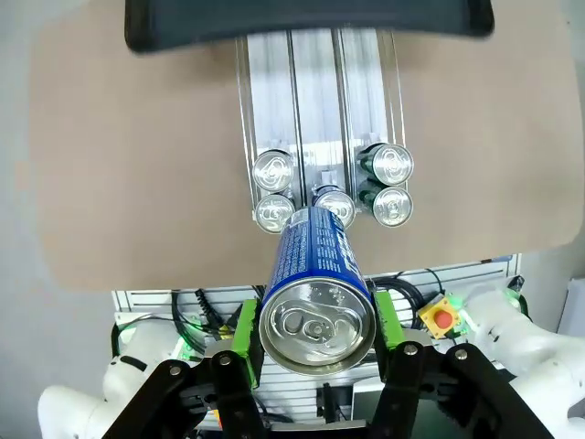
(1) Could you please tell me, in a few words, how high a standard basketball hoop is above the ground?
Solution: About 3 metres (10 feet)
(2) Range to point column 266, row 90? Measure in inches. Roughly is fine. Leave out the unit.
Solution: 20
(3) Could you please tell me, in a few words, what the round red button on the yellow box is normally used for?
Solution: Stopping a machine in an emergency
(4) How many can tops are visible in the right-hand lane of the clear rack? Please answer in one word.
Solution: Two
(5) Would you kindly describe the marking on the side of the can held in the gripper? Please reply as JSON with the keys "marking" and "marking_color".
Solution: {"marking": "printed text", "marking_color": "white"}
